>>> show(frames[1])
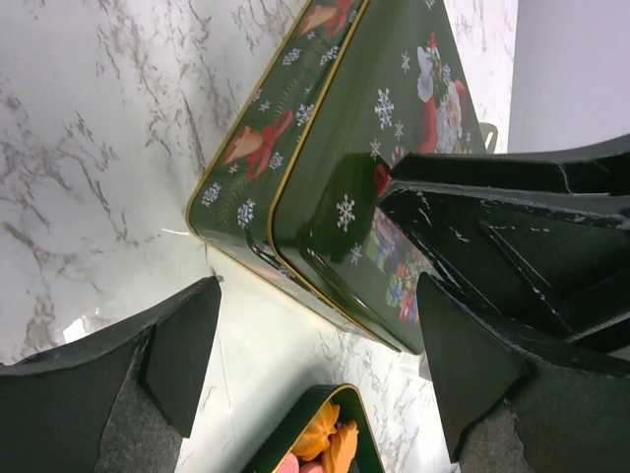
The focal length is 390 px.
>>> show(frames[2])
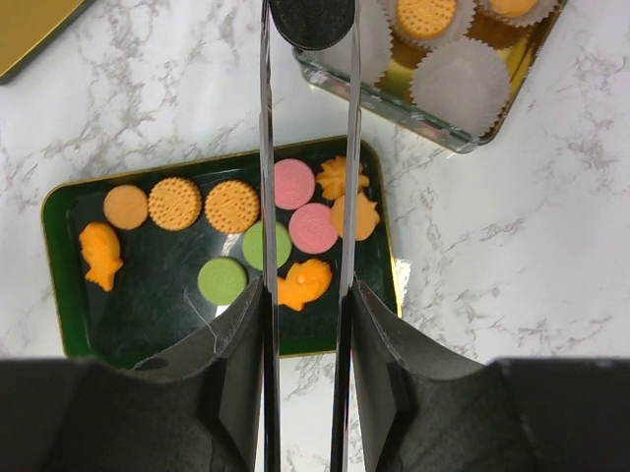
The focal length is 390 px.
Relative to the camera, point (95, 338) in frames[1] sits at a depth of 8.7 cm.
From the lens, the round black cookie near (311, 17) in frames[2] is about 19.1 cm away.
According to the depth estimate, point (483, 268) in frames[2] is 33.6 cm from the camera.
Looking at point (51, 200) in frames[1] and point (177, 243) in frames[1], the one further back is point (177, 243) in frames[1].
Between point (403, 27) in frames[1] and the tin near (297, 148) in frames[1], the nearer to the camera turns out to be the tin near (297, 148) in frames[1].
